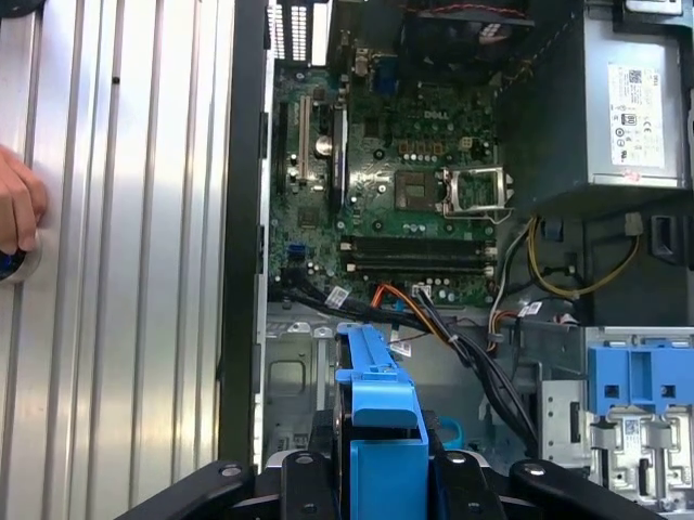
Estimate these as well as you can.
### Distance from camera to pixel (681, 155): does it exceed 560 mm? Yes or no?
no

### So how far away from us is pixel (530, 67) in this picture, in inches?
15.8 in

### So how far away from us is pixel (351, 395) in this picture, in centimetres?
13.0 cm

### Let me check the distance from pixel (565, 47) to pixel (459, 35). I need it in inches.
3.6 in

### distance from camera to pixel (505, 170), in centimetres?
44.5 cm

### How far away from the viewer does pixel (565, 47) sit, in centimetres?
34.6 cm

